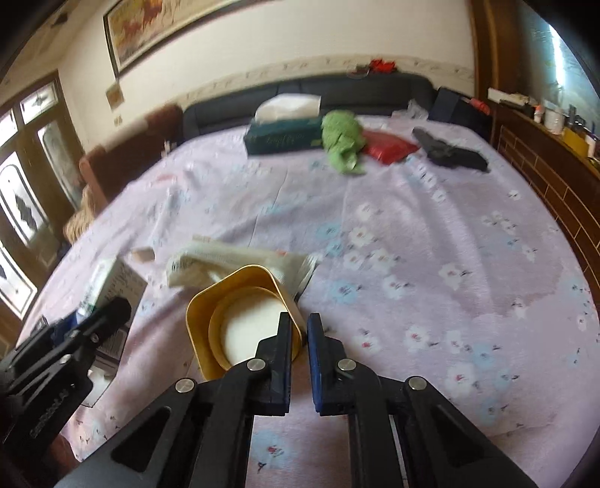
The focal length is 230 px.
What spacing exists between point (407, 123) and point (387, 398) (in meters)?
0.58

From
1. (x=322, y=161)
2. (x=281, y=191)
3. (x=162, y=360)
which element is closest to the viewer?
(x=162, y=360)

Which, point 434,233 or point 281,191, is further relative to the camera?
point 281,191

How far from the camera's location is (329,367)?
0.244ft

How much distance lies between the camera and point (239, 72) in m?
1.26

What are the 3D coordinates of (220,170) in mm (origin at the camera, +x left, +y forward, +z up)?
(138, 385, 164)

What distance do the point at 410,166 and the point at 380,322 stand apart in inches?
9.78

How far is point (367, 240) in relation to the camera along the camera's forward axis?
0.676 ft

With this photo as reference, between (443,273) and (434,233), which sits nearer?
(443,273)

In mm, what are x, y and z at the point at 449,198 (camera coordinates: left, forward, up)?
(-179, 218, 71)

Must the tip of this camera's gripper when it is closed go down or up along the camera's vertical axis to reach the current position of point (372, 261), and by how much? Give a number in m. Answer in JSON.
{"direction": "up", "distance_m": 0.035}

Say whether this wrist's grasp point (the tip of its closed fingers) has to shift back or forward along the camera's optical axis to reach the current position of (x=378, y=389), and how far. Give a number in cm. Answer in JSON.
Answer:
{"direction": "back", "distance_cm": 6.9}

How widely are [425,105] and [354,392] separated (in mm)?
1430

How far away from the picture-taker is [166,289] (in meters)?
0.20

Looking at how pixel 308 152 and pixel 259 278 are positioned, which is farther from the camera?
pixel 308 152

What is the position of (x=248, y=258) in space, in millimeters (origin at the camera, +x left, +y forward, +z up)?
(37, 175, 1)

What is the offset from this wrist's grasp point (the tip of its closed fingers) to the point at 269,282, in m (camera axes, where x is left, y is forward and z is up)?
(0.018, 0.015, 0.022)

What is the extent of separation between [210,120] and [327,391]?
1770mm

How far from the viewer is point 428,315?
145 millimetres

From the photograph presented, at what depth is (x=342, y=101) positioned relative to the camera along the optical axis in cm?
110.0

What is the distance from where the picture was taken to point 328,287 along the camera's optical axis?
17.9 centimetres

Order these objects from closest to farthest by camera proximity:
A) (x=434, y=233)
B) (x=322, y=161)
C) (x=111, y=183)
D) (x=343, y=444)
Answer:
(x=343, y=444), (x=434, y=233), (x=322, y=161), (x=111, y=183)

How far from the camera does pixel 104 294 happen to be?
109 mm

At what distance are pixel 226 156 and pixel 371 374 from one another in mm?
472

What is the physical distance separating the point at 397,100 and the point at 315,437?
1467 millimetres

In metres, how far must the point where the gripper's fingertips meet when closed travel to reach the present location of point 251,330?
0.03

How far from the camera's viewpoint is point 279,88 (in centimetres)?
115.7
